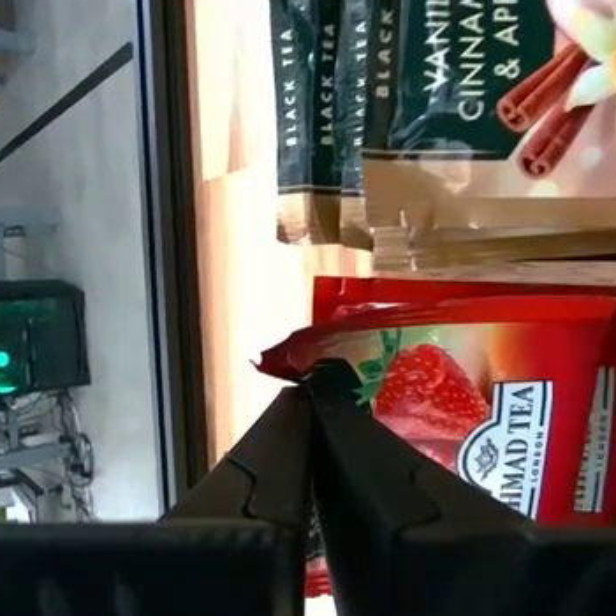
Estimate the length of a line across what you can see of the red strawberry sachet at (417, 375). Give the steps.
True span ≈ 6.3 cm
Endpoints: (277, 346), (589, 412)
Span in pixels = √((589 − 277)² + (412 − 346)²) = 319 px
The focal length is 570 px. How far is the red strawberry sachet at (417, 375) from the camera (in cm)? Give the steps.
Depth = focal length × true span ÷ span in pixels = 570 × 6.3 ÷ 319 = 11.3 cm
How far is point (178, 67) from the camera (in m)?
0.272
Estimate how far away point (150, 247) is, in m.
0.279
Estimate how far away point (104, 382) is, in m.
2.335
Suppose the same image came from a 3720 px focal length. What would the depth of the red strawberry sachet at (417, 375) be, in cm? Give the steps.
Depth = focal length × true span ÷ span in pixels = 3720 × 6.3 ÷ 319 = 73.5 cm
